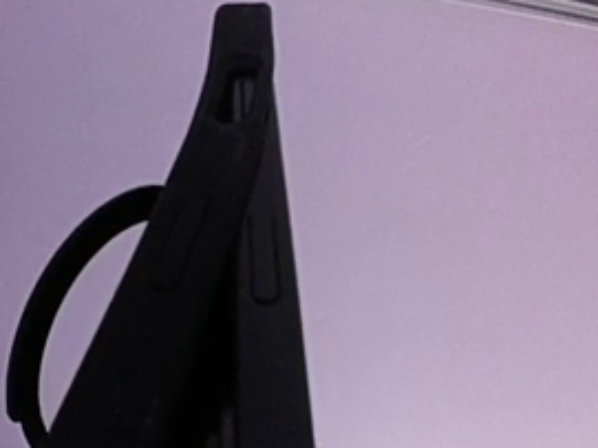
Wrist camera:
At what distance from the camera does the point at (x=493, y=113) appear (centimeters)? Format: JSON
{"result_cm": 79.0}
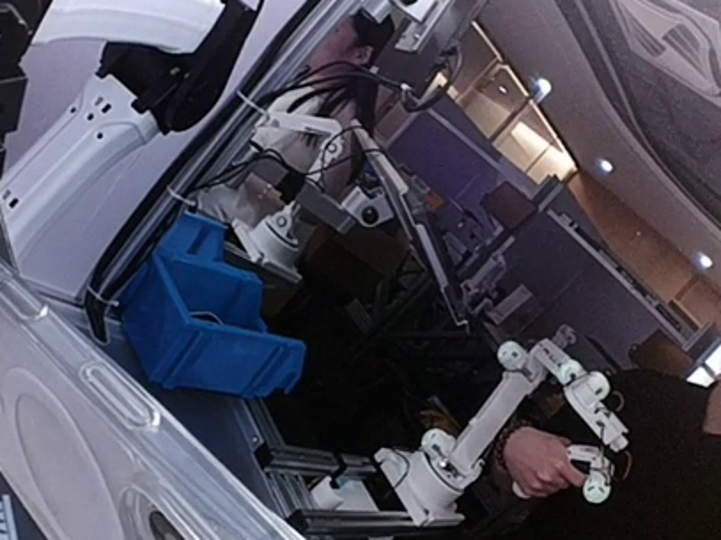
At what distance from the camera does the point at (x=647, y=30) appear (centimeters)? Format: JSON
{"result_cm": 339.8}
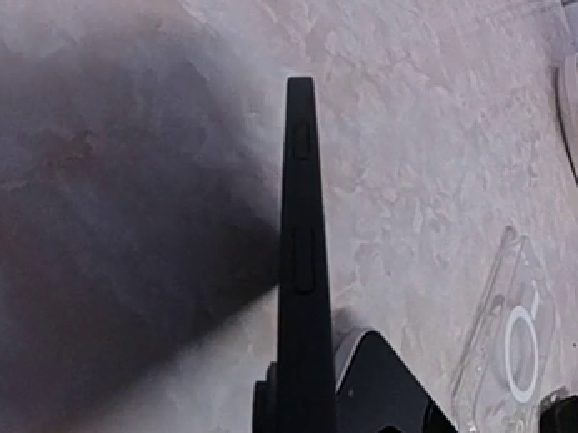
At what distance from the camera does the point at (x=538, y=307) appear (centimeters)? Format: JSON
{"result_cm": 37.6}
